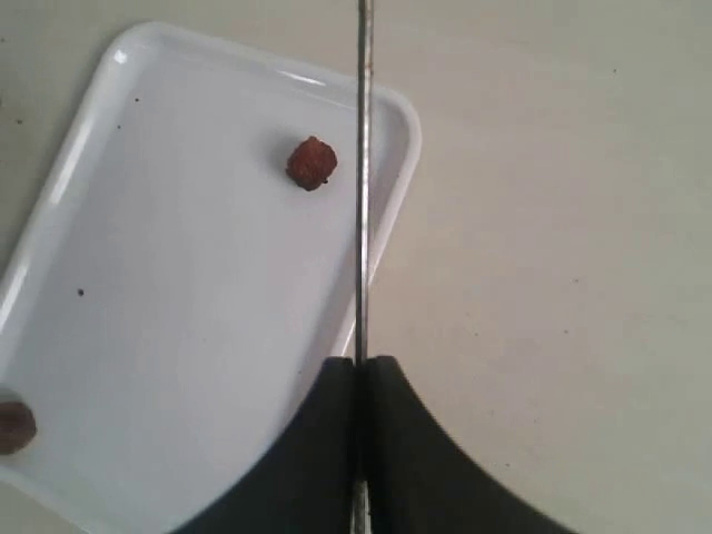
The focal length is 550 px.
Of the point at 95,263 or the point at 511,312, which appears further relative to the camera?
the point at 95,263

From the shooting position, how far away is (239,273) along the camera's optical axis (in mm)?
287

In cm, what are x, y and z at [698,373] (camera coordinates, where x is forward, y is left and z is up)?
(23.7, -14.7, -5.4)

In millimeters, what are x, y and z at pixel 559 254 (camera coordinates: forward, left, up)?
(258, -96, -4)

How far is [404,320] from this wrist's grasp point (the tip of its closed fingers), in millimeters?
148

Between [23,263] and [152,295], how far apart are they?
0.080m

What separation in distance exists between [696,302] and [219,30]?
28.3 cm

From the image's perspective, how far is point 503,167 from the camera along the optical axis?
0.271 meters

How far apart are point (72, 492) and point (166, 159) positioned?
0.594ft

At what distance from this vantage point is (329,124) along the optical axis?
29.2 cm

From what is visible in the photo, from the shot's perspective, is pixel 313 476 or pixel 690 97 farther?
pixel 690 97

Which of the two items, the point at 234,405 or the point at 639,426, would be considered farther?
the point at 234,405

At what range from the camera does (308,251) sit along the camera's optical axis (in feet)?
0.923

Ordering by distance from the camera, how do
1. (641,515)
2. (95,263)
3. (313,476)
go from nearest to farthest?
(313,476) → (641,515) → (95,263)

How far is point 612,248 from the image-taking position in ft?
0.832

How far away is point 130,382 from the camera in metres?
0.289

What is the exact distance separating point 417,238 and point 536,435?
10.4 cm

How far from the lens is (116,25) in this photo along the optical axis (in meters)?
0.335

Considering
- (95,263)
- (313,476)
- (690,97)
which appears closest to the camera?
(313,476)

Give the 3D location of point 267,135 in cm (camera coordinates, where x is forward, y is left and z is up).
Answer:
(29.8, 4.7, 6.0)

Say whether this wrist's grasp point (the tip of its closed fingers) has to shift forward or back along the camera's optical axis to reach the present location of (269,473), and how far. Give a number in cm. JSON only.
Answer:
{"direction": "back", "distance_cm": 4.6}

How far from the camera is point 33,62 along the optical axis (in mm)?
343

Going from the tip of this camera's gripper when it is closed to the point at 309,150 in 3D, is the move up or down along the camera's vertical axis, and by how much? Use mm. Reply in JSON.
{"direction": "up", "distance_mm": 81}

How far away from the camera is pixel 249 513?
65 mm

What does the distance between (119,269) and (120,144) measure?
73 millimetres

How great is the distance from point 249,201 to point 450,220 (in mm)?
106

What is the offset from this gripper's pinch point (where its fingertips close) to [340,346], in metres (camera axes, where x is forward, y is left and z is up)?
(0.145, 0.008, -0.015)
